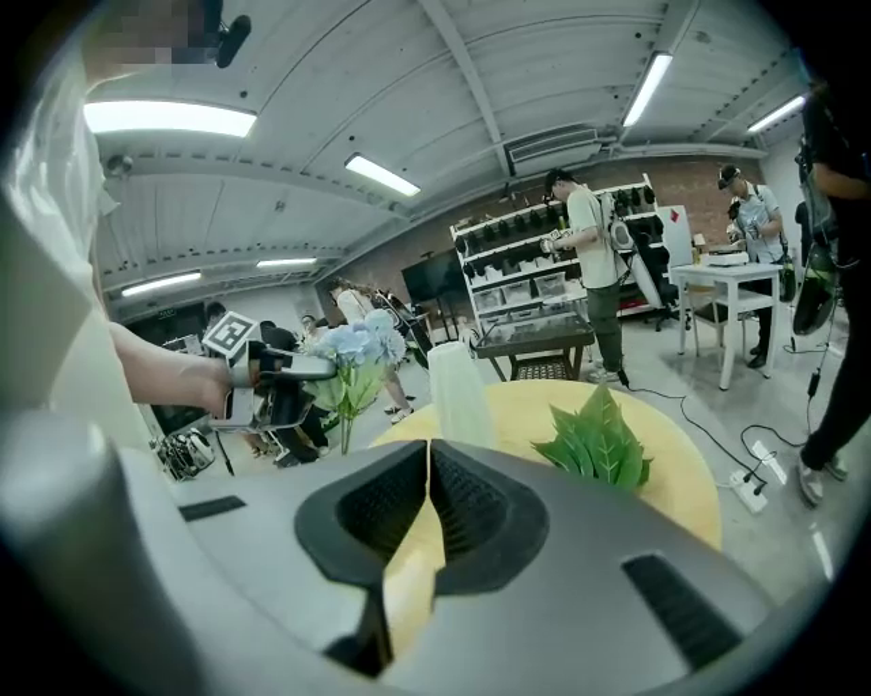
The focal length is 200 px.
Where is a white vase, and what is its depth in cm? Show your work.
Pixel: (455, 378)
Edges: (435, 404), (484, 392)
Size in pixels = √((484 − 435)² + (404 − 392)²) = 50 px
Actual size ≈ 6.0 cm
Depth = focal length × actual size / size in pixels = 200 × 6.0 / 50 = 24.0 cm
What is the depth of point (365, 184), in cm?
245.4
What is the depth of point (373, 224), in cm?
388.7
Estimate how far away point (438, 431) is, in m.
0.431
